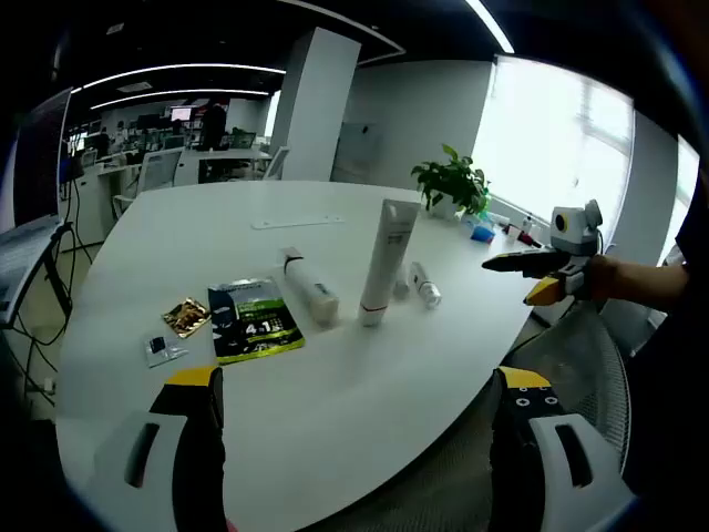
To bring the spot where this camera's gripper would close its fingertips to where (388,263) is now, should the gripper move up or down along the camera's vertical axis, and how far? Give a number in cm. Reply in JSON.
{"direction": "up", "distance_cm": 5.4}

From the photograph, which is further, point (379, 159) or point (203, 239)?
point (379, 159)

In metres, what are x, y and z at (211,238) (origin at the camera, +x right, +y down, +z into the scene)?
(-0.343, -0.063, 0.462)

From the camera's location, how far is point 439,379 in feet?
0.906

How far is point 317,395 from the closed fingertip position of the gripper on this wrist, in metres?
0.145

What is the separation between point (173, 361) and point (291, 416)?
0.160 metres

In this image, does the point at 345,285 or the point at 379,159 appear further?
the point at 379,159

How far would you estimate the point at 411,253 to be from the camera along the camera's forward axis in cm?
62.6

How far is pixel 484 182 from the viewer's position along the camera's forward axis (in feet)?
3.549

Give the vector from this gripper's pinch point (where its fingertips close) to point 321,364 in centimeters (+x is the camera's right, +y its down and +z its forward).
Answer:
(-4.4, 6.9, 14.3)

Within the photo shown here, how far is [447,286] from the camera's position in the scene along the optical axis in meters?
0.505

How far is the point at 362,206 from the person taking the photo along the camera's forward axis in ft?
3.066

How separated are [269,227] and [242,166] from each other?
127.01 inches

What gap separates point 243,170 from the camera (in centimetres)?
304.3

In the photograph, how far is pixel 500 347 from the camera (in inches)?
13.74

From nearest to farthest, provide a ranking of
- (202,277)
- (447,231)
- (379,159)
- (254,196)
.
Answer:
1. (202,277)
2. (254,196)
3. (447,231)
4. (379,159)

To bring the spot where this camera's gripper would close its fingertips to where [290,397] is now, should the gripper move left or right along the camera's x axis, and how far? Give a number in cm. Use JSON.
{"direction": "left", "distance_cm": 7.1}

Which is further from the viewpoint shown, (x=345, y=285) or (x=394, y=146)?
(x=394, y=146)

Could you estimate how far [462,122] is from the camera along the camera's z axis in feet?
7.253

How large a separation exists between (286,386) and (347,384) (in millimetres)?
71

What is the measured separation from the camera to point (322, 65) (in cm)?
217.5

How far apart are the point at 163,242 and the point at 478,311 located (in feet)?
2.359

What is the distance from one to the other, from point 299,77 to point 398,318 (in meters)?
3.142

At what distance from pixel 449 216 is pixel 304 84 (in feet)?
8.470

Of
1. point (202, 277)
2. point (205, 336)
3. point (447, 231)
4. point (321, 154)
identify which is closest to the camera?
point (205, 336)

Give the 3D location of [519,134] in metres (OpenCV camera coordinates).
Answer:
(1.698, -1.398, 1.774)

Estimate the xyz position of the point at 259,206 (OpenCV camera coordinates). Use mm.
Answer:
(-324, -193, 699)
